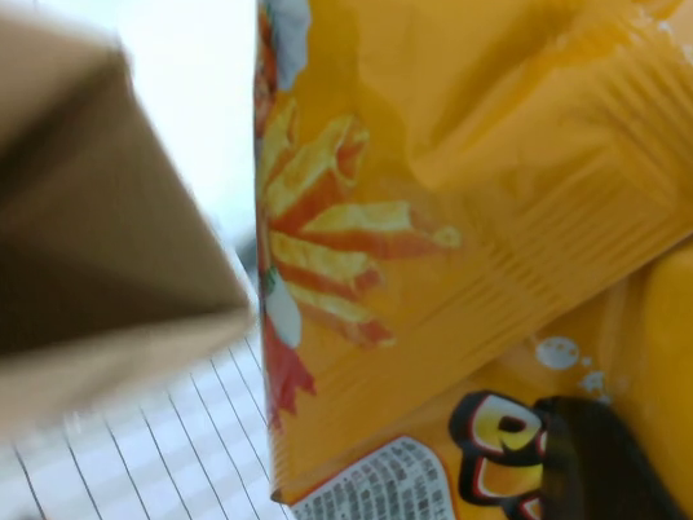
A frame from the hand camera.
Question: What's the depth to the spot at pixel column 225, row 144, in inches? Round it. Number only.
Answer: 25

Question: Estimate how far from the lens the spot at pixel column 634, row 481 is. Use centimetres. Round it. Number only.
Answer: 9

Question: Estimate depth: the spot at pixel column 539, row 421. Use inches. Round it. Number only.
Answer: 5

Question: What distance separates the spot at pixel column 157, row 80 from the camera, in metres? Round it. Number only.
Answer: 0.52

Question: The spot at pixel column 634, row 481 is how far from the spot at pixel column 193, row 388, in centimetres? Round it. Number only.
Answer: 70

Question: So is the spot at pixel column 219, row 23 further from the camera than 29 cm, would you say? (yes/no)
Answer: yes

